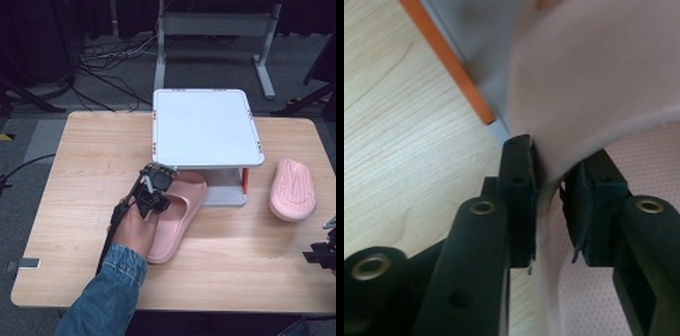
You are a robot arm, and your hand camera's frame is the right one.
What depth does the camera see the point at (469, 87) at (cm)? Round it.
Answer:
16 centimeters
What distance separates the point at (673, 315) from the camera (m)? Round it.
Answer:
0.05 meters
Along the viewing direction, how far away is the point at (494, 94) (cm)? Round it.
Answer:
18 centimeters
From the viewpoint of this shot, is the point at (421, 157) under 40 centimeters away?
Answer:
Yep
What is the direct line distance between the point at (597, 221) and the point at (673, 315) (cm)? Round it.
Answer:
3 centimeters
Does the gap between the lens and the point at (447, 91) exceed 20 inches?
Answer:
Nope
